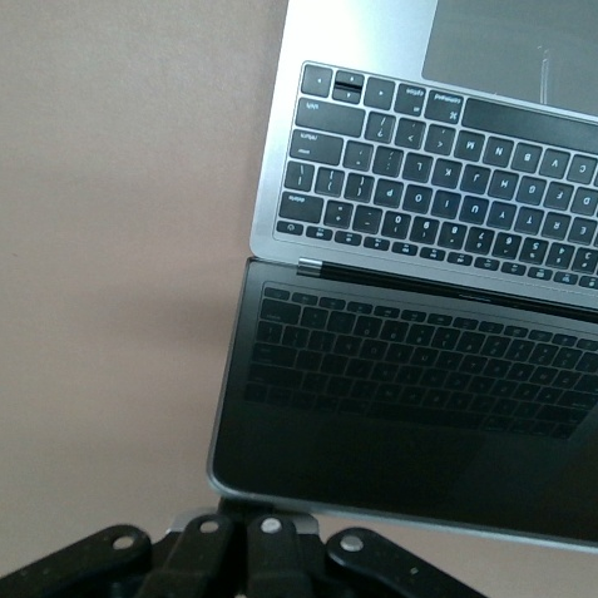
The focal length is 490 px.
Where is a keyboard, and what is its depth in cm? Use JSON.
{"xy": [410, 169], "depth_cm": 29.9}
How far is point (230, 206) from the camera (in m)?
0.306
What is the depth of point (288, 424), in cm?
16.7
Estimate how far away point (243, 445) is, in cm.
15.3
